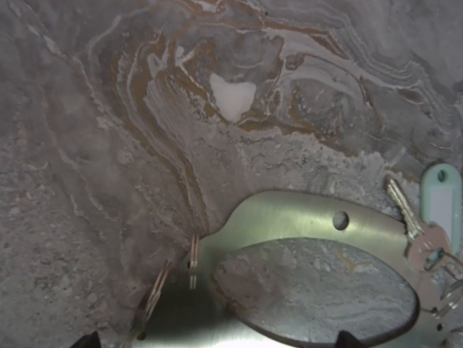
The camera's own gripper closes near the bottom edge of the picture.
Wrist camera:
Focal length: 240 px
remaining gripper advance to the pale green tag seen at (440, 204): 0.054 metres
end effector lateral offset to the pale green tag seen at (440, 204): 0.121 metres to the right
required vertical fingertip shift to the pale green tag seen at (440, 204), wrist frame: 0.031 metres up
